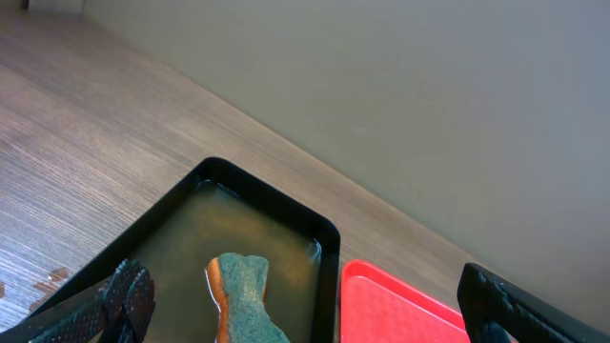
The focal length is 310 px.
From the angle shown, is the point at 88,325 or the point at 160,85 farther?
the point at 160,85

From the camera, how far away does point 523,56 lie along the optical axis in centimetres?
49.3

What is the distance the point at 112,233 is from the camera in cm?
26.8

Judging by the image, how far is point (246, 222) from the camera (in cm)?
36.1

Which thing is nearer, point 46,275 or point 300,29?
point 46,275

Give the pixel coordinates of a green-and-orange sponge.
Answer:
(246,295)

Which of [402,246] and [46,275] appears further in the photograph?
[402,246]

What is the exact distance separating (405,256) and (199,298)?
353 mm

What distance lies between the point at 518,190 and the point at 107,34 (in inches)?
32.80

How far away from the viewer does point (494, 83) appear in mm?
517

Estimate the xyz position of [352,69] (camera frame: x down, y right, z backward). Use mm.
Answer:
(-184, 84, -549)

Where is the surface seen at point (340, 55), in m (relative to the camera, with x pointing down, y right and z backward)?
(-0.205, 0.063, -0.542)

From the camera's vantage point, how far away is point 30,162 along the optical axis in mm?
282

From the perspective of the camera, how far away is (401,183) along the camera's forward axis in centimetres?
62.0

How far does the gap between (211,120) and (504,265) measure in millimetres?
667

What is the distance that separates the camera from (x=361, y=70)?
54.7 cm

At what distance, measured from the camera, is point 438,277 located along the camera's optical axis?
1.656 ft
